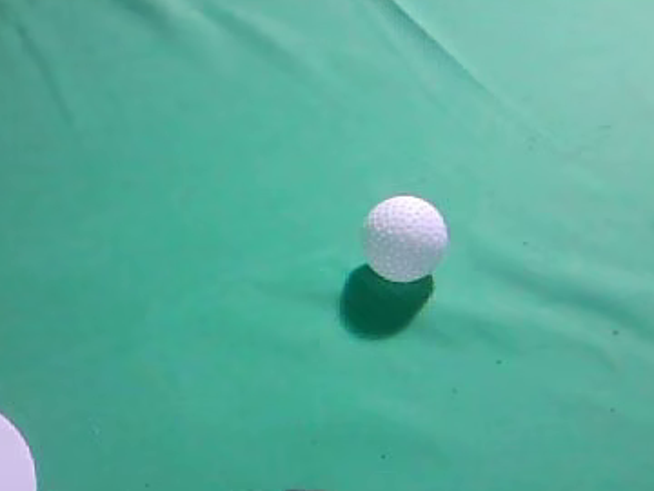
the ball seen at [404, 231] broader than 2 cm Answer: Yes
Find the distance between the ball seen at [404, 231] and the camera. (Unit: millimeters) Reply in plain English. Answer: In this image, the depth of the ball seen at [404, 231] is roughly 402 mm.
